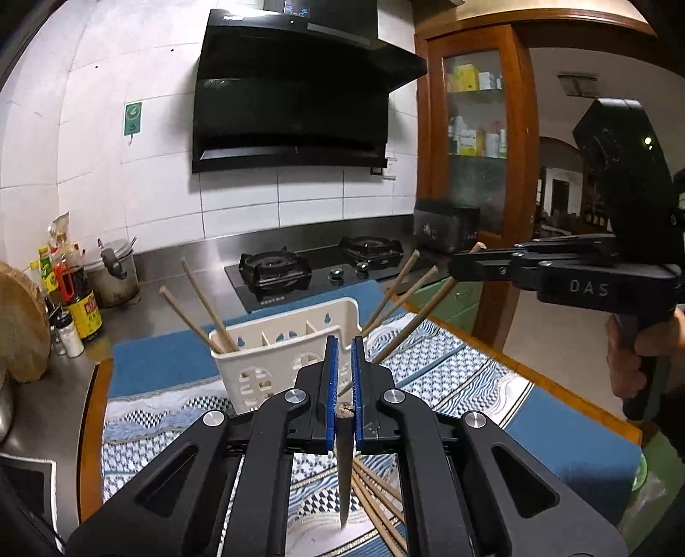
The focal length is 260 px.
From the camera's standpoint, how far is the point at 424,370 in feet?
1.374

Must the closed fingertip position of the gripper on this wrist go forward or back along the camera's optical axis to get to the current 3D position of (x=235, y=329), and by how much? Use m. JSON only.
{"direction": "forward", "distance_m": 0.166}

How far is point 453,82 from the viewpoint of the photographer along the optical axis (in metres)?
1.102

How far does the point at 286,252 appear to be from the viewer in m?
0.964

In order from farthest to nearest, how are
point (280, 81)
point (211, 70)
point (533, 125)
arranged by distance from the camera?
point (533, 125) → point (280, 81) → point (211, 70)

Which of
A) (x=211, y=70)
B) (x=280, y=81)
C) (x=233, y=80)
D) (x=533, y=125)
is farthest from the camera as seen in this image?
(x=533, y=125)

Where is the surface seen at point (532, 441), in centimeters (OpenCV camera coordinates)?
(27.0, 23.7, 25.3)

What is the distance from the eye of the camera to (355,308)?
360mm

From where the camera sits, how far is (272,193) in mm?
1047

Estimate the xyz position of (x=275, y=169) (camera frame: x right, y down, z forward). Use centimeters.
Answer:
(-29.3, -45.0, 101.8)

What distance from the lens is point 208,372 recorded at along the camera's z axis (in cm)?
40.2

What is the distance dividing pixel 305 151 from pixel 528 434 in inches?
44.97

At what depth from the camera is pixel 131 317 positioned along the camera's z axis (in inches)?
22.80

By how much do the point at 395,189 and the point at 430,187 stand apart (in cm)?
22.8

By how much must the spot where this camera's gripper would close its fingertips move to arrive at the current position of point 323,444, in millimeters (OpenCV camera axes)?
(-6, 14, -65)

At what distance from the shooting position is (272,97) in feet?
2.678

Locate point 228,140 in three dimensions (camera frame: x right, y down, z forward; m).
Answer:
(-0.436, -0.509, 0.821)

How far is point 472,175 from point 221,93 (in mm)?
1254

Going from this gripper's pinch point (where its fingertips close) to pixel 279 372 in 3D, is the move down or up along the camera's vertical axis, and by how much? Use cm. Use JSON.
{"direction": "down", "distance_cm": 7.1}

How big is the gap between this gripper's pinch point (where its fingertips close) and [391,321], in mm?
463

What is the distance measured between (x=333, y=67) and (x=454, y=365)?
108.5 centimetres

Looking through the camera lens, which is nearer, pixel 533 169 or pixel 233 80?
pixel 233 80

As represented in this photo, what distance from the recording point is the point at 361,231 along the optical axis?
1.324m

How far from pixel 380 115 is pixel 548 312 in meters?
2.485

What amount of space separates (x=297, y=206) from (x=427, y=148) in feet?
2.775

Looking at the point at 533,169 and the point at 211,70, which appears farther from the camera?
the point at 533,169
